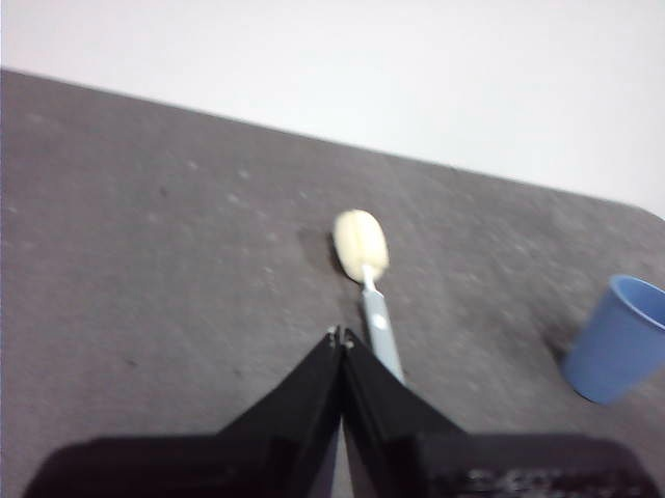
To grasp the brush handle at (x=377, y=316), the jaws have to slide right.
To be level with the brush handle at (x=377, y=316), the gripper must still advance 0.270 m.
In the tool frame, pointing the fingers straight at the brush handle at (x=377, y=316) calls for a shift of 0.032 m to the right and 0.134 m down.
